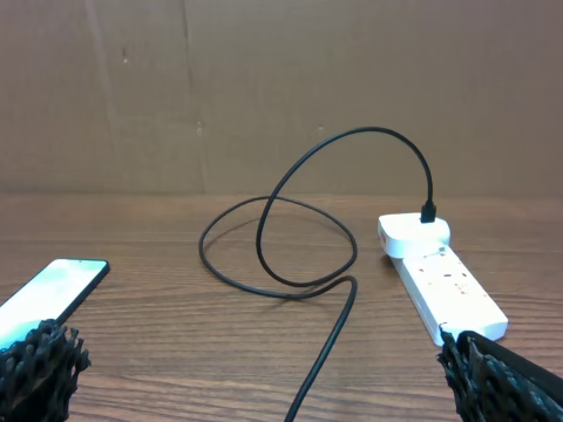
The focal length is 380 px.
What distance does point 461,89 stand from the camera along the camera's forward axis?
1.774ft

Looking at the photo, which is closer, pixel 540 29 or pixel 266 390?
pixel 266 390

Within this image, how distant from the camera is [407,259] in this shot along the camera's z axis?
1.334 ft

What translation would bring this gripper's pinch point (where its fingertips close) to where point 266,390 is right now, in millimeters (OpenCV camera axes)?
(-8, 105, 199)

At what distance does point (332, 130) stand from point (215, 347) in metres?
0.371

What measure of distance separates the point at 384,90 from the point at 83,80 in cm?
45.3

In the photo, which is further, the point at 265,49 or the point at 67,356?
the point at 265,49

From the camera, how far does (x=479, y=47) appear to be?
0.515m

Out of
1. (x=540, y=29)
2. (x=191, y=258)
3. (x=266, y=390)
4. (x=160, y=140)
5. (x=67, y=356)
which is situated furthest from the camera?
(x=160, y=140)

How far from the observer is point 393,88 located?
1.793 feet

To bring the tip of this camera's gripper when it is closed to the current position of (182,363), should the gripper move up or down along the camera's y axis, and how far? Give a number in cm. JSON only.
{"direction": "down", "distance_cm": 9.5}

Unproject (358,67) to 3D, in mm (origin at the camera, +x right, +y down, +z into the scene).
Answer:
(108, -202, 537)

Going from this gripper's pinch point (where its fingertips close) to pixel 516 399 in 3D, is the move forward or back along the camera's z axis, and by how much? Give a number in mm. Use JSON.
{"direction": "back", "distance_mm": 21}

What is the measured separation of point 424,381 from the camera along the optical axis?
29.9 cm

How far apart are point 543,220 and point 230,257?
0.427 m

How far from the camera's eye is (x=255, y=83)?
0.557 meters

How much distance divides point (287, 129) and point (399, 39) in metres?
0.196

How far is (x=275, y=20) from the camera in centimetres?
51.7

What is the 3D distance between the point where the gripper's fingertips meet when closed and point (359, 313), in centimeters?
29.3

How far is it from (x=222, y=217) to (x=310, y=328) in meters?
0.251

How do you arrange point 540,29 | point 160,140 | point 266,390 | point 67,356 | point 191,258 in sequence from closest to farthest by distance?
point 67,356
point 266,390
point 191,258
point 540,29
point 160,140

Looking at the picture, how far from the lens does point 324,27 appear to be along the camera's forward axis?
0.517 meters

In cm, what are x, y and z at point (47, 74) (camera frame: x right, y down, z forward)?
(-36.2, -21.1, 57.2)

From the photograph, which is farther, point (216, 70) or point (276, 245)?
point (216, 70)

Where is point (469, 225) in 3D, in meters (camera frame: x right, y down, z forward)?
(0.255, 0.020, 0.522)

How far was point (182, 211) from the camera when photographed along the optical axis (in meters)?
0.582

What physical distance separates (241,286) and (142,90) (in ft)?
1.165
